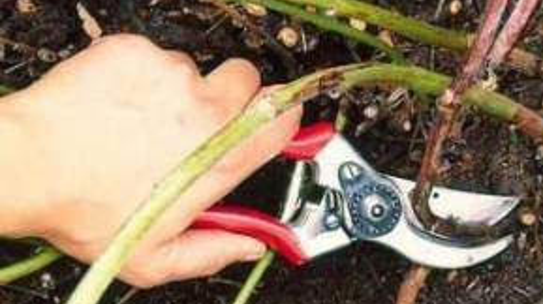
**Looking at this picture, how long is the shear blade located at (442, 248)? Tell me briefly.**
The real-world length of the shear blade located at (442, 248) comes to approximately 61mm.

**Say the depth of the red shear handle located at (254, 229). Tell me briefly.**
From the lens, the red shear handle located at (254, 229) is about 950mm away.

